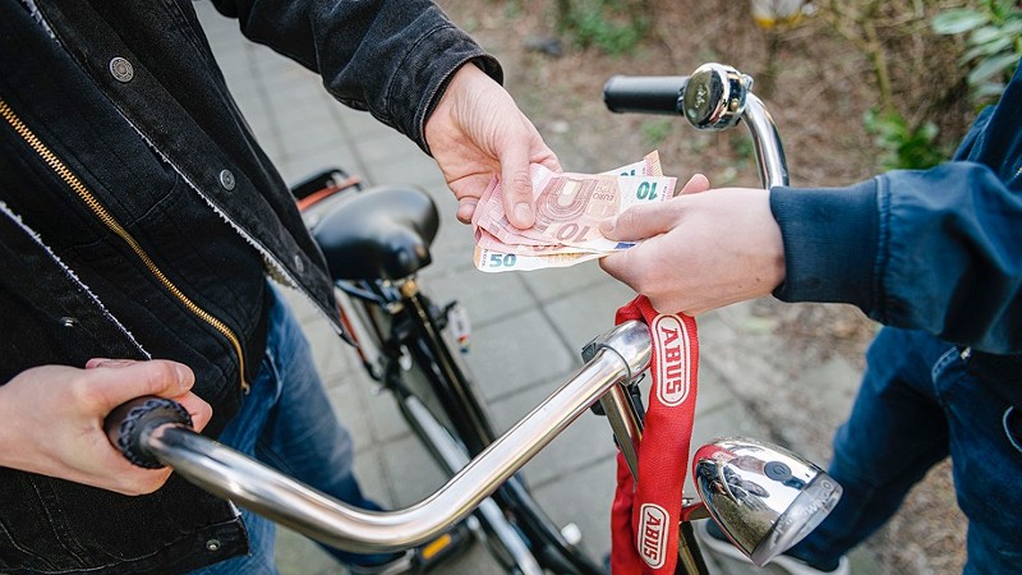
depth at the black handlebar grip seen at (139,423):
18.2 inches
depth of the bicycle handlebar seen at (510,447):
18.8 inches
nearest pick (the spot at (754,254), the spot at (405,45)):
the spot at (754,254)
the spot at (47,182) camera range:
22.1 inches
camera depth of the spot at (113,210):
23.4 inches
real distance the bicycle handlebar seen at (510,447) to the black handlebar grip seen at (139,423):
8.3 inches
